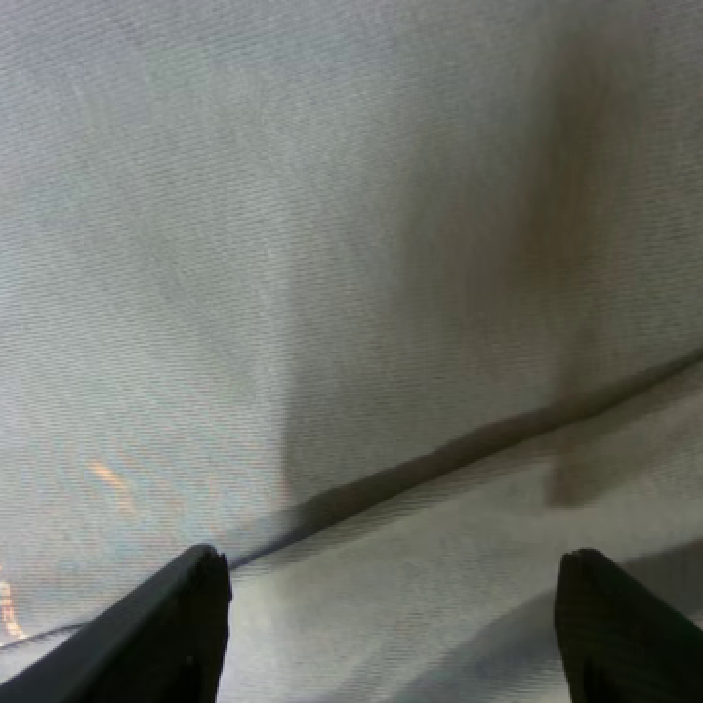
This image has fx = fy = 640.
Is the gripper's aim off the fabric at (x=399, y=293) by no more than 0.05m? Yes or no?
Yes.

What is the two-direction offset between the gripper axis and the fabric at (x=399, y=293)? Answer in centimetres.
Right 0.1cm and up 3.5cm.

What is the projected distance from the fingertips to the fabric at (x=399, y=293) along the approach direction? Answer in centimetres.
About 2.9cm.

